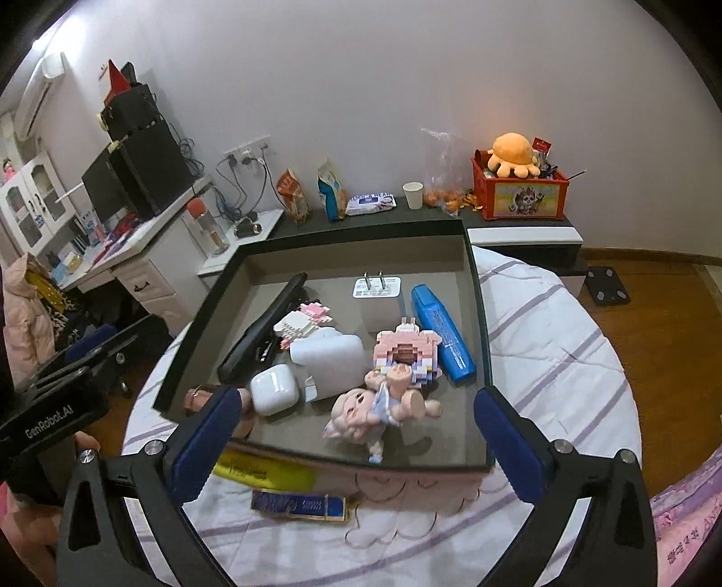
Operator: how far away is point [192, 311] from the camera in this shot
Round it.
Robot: 40 inches from the camera.
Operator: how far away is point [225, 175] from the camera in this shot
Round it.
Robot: 42 inches from the camera.
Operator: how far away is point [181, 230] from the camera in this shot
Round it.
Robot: 37 inches from the camera.
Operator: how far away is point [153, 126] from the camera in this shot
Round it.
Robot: 29 inches from the camera.
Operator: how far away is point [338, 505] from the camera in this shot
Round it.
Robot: 6 inches from the camera.
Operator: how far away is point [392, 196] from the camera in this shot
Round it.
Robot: 42 inches from the camera.
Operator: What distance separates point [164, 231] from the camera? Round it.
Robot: Close to 34 inches.
